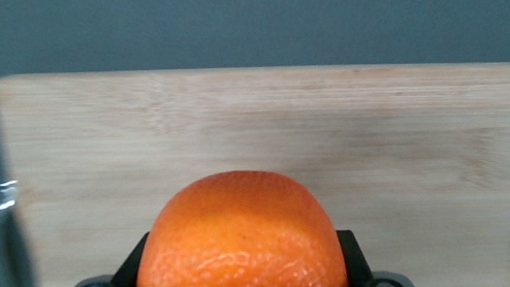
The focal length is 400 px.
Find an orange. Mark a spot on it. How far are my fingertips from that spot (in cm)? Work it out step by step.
Where the fingertips would meet: at (250, 265), depth ≈ 16.4 cm
Orange: at (242, 277), depth ≈ 10.3 cm
Forward = object depth − fingertip depth = 10.3 − 16.4 = -6.1 cm
Right of the fingertips ≈ 0.2 cm
Down from the fingertips ≈ -2.0 cm
Straight-line distance = √(forward² + right² + down²) = √((-6.1)² + 0.2² + (-2.0)²) = 6.4 cm
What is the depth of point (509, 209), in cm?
23.6
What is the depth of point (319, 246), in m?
0.114
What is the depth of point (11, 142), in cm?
22.8
